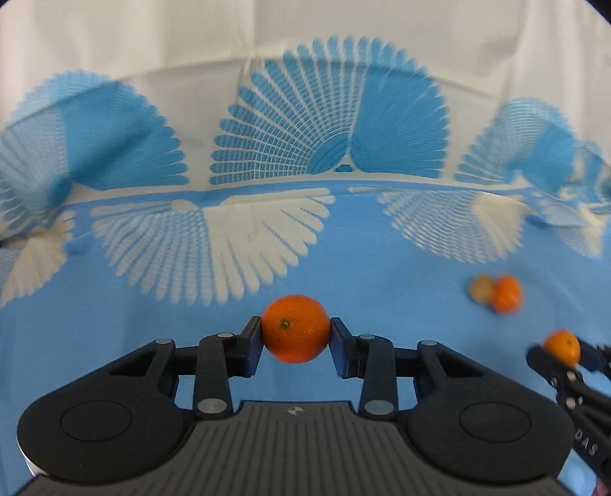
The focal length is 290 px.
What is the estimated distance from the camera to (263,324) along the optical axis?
0.422 feet

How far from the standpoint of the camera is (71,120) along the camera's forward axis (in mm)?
182

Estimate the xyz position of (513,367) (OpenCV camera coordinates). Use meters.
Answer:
(0.211, 0.109, 0.202)

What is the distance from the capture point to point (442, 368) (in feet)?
0.24

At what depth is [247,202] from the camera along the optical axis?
0.28 metres

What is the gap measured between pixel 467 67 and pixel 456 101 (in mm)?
47

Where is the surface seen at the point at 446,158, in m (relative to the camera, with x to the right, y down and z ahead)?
(0.186, -0.121, 0.305)

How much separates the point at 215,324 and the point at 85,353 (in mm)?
132

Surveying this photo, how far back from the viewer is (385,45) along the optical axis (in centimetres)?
20.6

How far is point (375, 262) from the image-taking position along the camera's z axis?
260mm

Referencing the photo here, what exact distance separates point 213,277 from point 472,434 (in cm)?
23.0

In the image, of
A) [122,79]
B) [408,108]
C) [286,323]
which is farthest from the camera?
[408,108]

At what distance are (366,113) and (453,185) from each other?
0.521 ft

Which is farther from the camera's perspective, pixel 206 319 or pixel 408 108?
pixel 408 108

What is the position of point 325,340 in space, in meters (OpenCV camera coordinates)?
(0.013, 0.039, 0.126)

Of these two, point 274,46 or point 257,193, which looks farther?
point 257,193

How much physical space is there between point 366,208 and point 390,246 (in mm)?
46

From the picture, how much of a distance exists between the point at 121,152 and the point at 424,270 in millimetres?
321

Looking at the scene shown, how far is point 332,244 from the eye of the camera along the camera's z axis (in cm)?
26.6

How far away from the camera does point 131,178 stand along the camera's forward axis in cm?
25.1

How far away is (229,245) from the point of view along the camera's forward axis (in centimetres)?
25.9

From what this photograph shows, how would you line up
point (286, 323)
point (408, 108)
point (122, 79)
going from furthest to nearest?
point (408, 108) > point (122, 79) > point (286, 323)

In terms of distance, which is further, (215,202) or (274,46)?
(215,202)
